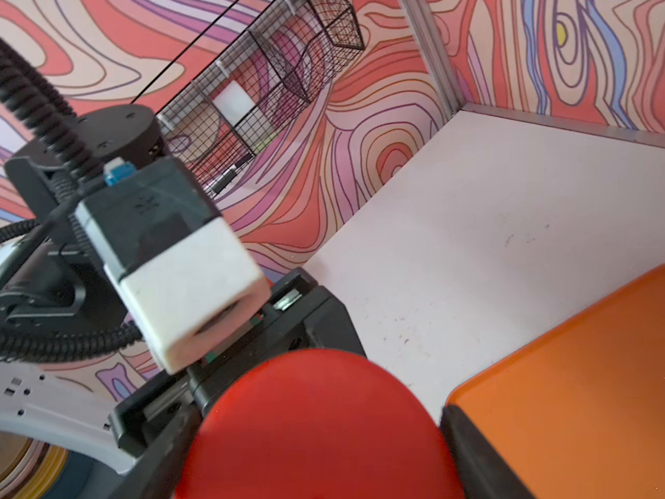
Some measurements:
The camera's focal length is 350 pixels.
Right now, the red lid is 0.022 meters from the gripper tips.
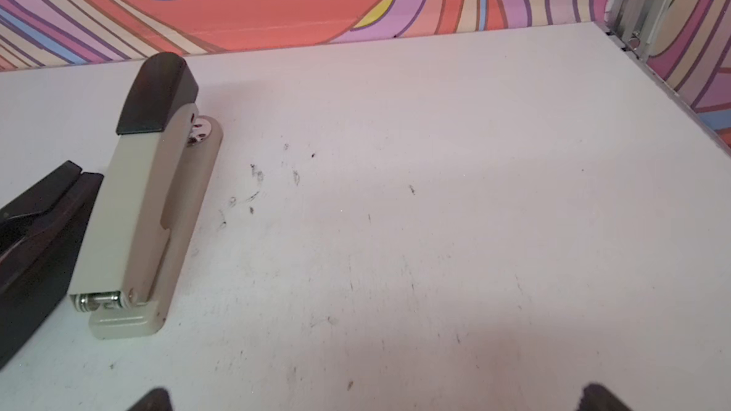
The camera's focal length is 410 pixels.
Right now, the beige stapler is 0.160 meters from the gripper tips.
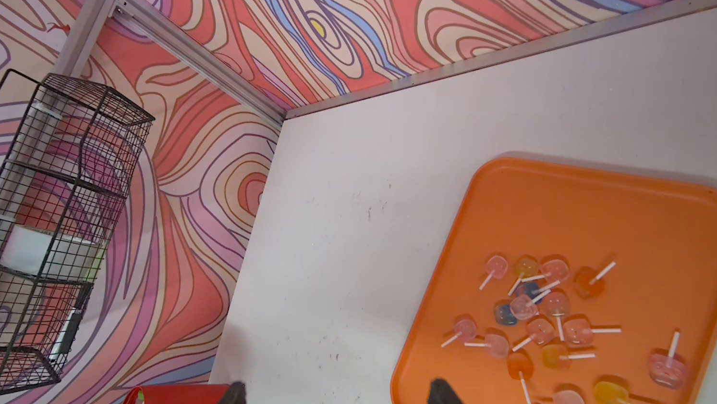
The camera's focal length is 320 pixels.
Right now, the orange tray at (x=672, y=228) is 0.347 meters from the gripper tips.
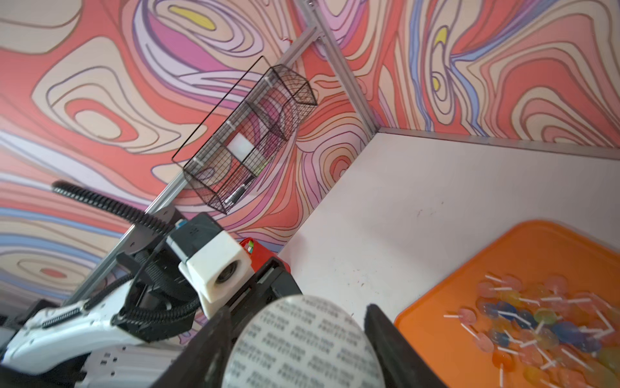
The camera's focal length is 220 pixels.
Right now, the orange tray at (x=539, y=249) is 0.449 meters from the gripper tips.
